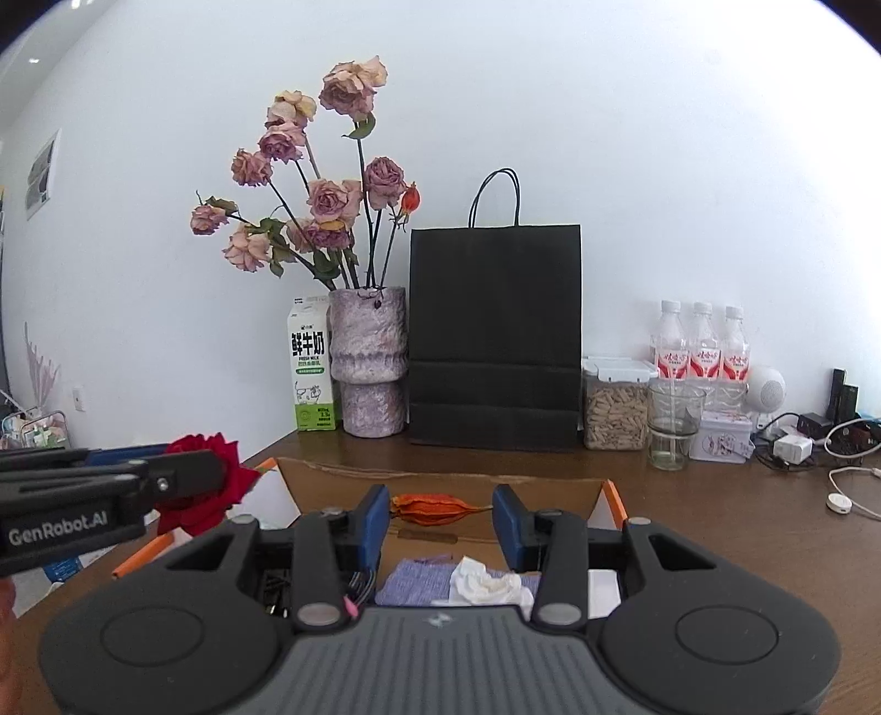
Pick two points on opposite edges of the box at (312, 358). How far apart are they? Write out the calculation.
Real size ≈ 23.5 cm
Opposite edges: (307, 297), (319, 429)
Size in the image = √((319 - 307)² + (429 - 297)²) = 133 px
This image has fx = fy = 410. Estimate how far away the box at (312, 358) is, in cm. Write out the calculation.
Depth = focal length · real size / size in the image = 410 · 23.5 / 133 = 72.4 cm
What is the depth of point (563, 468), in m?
0.535
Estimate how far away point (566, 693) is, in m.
0.039
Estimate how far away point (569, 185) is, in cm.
59.1
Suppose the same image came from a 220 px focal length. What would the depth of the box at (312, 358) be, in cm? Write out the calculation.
Depth = focal length · real size / size in the image = 220 · 23.5 / 133 = 38.9 cm
